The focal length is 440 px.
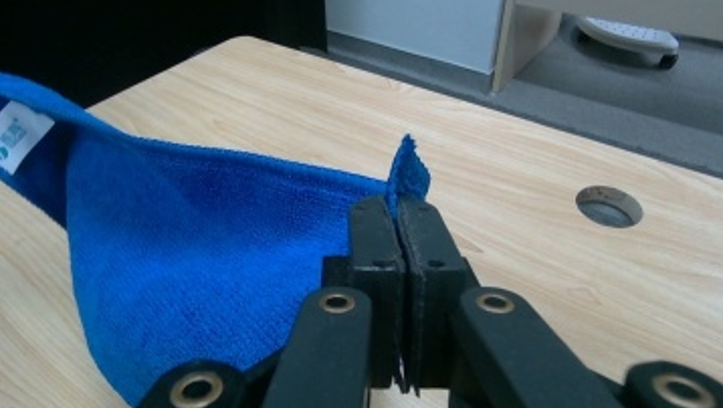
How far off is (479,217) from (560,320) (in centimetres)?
10.3

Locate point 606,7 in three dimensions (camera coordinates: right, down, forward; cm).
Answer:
(70.1, -56.3, 126.3)

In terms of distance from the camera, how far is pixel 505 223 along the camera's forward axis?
356mm

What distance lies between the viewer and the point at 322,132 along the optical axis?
463 mm

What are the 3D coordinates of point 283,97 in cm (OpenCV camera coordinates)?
(-9.2, -12.6, 51.9)

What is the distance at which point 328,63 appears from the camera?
0.579 metres

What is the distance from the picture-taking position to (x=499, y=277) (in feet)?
1.042

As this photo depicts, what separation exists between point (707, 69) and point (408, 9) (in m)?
1.104

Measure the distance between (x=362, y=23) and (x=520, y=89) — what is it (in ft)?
2.257

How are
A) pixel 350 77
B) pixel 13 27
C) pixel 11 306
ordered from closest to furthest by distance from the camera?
pixel 11 306 < pixel 350 77 < pixel 13 27

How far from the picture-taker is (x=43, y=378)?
27.7cm

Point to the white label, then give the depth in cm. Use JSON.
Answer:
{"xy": [15, 136], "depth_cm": 20.1}

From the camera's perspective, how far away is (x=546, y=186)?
384mm

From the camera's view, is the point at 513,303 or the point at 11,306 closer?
the point at 513,303

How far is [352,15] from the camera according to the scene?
1805 mm

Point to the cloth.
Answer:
(196,255)

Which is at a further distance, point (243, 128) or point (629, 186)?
point (243, 128)

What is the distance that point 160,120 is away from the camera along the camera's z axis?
1.636 feet

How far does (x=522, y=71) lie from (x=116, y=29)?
4.514ft
